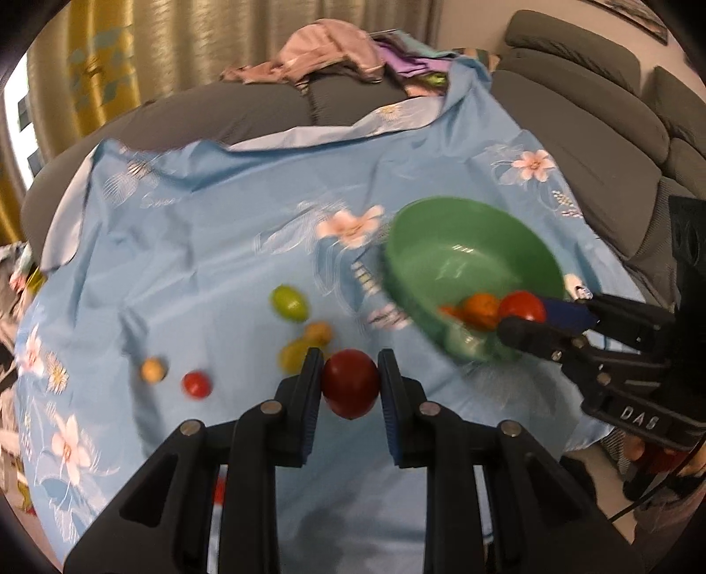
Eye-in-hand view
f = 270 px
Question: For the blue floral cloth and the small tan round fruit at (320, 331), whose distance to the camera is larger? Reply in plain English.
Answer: The blue floral cloth.

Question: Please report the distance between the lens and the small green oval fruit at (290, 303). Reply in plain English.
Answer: About 10.5 inches.

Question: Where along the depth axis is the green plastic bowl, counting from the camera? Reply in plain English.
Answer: Looks like 13.6 inches.

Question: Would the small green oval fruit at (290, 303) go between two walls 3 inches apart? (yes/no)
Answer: Yes.

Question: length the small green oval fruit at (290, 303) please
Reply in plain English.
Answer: Around 1.8 inches, longest side.

